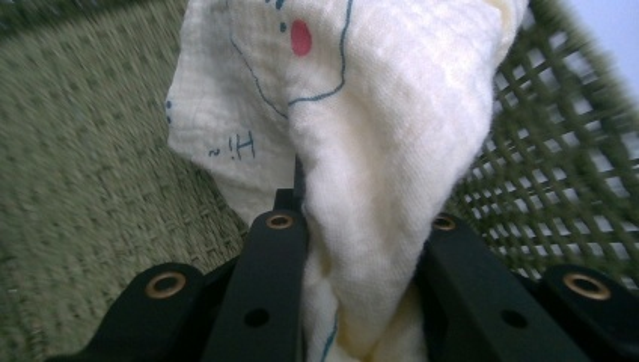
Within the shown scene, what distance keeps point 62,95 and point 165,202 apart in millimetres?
91

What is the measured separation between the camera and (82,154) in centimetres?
19.0

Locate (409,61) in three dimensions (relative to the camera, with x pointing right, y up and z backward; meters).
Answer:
(0.020, 0.027, -0.074)

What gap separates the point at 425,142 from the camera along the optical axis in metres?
0.070

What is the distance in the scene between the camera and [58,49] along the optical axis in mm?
201

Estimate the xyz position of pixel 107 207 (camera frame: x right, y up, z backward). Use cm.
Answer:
(-12.1, -1.5, -18.6)

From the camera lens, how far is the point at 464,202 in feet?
0.687

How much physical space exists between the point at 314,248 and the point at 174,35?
199mm

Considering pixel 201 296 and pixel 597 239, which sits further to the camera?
pixel 597 239

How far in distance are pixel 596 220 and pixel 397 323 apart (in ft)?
0.378

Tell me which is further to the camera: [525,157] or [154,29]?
[154,29]

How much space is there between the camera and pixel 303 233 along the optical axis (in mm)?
75

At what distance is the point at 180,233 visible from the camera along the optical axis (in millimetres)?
189

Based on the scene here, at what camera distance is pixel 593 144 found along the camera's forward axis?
12.7 centimetres

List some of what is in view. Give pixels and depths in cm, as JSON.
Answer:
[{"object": "cloth", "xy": [392, 151], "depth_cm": 7.4}, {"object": "basket floor", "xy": [92, 151], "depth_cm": 19.1}]

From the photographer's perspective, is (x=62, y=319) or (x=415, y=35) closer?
(x=415, y=35)

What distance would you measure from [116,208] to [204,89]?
0.318 ft

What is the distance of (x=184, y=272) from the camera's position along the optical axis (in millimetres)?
64
